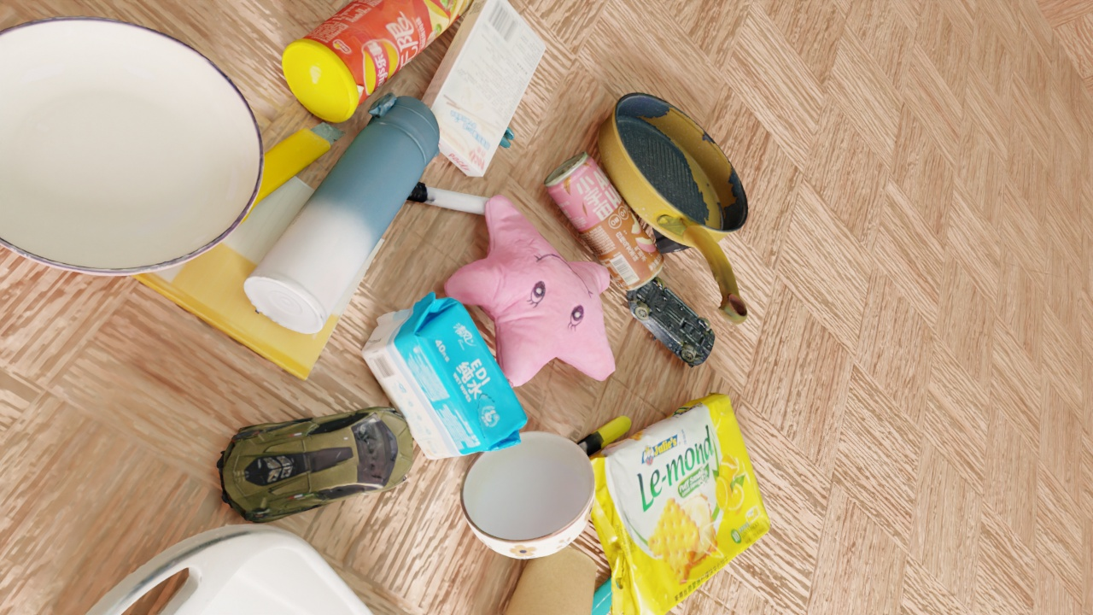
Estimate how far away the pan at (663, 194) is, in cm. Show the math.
Edges: (606, 118), (746, 315)
Physical size parallel to the image plane ≈ 25.4 cm
Size in pixels = √((746 - 606)² + (315 - 118)²) = 242 px
Focal length ≈ 780 px
Depth = focal length · physical size / size in pixels = 780 · 25.4 / 242 = 81.9 cm
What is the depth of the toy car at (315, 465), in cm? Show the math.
Edges: (219, 478), (413, 444)
Physical size parallel to the image plane ≈ 14.7 cm
Size in pixels = √((413 - 219)² + (478 - 444)²) = 197 px
Depth = focal length · physical size / size in pixels = 780 · 14.7 / 197 = 58.2 cm
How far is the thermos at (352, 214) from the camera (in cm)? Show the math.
Edges: (427, 107), (271, 320)
Physical size parallel to the image plane ≈ 21.0 cm
Size in pixels = √((427 - 271)² + (320 - 107)²) = 264 px
Depth = focal length · physical size / size in pixels = 780 · 21.0 / 264 = 62.0 cm
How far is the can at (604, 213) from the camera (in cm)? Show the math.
Edges: (561, 164), (650, 281)
Physical size parallel to the image plane ≈ 15.5 cm
Size in pixels = √((650 - 561)² + (281 - 164)²) = 147 px
Depth = focal length · physical size / size in pixels = 780 · 15.5 / 147 = 82.2 cm
